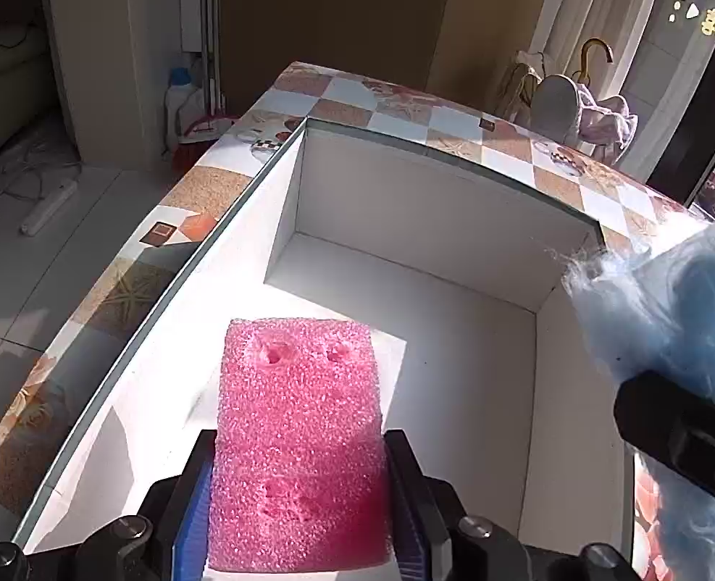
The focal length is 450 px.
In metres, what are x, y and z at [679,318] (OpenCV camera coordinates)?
(0.071, 0.004, 0.079)

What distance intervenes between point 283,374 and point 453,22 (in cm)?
105.1

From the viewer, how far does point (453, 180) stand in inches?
10.82

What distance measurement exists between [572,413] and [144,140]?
4.265 ft

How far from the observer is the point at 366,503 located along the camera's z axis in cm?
9.8

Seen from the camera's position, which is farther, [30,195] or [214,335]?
[30,195]

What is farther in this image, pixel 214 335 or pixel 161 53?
pixel 161 53

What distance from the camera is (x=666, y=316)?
0.082m

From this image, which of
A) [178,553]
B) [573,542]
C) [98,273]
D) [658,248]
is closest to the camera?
[178,553]

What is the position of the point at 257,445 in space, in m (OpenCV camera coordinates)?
(-0.024, 0.038, 0.102)

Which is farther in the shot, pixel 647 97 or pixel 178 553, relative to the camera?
pixel 647 97

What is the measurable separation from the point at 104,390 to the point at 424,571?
116mm

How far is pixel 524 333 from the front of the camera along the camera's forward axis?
1.021 feet

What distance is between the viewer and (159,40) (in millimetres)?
1039

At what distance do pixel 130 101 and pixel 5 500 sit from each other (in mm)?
1196

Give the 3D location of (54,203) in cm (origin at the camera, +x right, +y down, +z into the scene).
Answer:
(-86.3, -27.6, 106.0)

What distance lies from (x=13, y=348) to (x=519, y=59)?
52.00 inches

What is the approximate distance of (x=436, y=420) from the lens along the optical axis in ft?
0.834

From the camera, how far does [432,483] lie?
0.303 feet

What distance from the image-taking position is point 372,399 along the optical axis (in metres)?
0.116

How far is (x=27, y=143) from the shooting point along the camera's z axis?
122.7cm

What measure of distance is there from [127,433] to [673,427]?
180 millimetres

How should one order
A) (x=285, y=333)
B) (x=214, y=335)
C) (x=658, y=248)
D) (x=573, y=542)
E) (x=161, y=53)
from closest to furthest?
(x=658, y=248) → (x=285, y=333) → (x=573, y=542) → (x=214, y=335) → (x=161, y=53)
